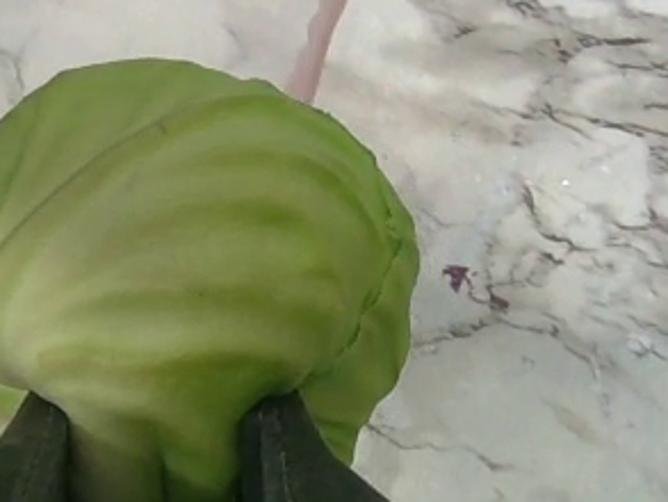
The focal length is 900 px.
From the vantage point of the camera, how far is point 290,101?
140mm

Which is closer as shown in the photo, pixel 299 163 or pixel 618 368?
pixel 299 163

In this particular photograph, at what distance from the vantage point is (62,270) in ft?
0.384

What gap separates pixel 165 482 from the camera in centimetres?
12.1

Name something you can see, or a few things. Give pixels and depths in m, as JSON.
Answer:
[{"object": "green cabbage", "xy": [167, 256], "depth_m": 0.117}]

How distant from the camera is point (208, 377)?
0.117 m

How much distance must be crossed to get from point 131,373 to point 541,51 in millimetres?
238

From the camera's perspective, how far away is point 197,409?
11.8 cm

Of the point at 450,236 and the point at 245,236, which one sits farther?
the point at 450,236

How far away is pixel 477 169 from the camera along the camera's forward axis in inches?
12.56

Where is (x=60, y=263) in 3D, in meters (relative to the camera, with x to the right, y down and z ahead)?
(-0.037, 0.002, 0.117)

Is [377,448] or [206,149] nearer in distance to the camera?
[206,149]

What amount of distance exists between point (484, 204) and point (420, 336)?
51 mm

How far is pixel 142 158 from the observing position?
12.4 cm

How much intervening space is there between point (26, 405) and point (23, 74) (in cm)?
29.5

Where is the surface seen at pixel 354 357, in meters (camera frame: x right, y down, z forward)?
(0.003, 0.016, 0.139)

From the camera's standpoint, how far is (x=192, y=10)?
0.359m

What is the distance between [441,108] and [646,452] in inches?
5.25
